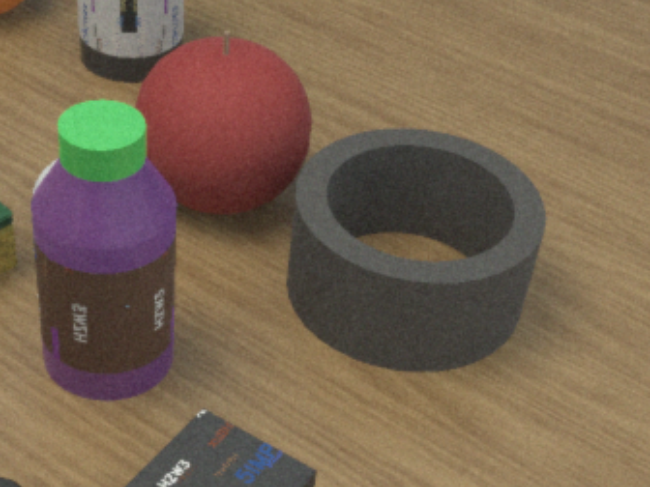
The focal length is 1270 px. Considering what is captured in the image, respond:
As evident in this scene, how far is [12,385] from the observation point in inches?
19.02

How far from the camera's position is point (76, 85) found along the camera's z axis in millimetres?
647

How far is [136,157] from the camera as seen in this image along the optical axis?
431 millimetres

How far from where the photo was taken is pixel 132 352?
46.9 cm

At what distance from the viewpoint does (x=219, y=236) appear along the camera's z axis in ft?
1.853

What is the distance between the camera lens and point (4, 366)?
1.610ft
